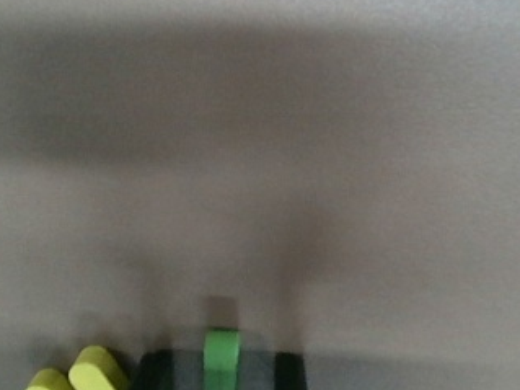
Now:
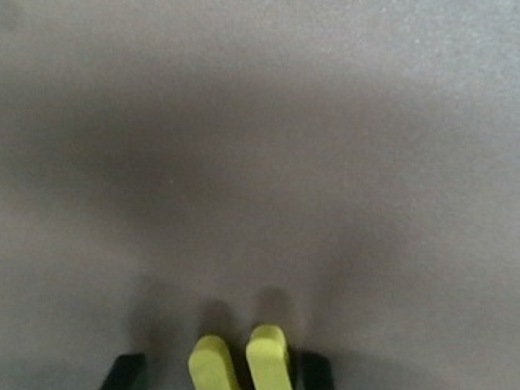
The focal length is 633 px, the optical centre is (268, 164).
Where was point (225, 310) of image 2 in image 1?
[48, 345]
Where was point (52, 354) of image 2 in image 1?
out of view
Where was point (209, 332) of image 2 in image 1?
[41, 368]
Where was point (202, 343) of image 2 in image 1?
[33, 382]
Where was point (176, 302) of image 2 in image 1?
[2, 349]
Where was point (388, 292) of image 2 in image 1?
[189, 291]
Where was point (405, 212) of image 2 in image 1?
[177, 213]
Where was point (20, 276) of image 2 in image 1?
out of view
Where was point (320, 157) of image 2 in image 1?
[79, 182]
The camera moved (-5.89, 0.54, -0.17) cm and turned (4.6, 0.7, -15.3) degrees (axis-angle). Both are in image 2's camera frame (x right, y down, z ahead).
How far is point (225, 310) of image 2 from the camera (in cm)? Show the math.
Match in image 1: (48, 345)
Lens distortion: small
Corrected for the turn = (48, 345) rotated by (-4.6, -0.7, 15.3) degrees = (-14, 334)
Parallax in x = -14 − 225 = -239 px
Pixels from centre = -14 − 268 = -282 px
Depth = (focal length × move right − pixels from centre × move ahead) / parallax = (633 × (-5.89) − (-282) × (-0.17)) / (-239) = (-3728.37 − 47.94) / (-239) = -3776.31 / (-239) = 15.8 cm
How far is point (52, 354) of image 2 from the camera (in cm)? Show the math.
Match in image 1: out of view, so can't triangulate
Depth ≈ 16.5 cm
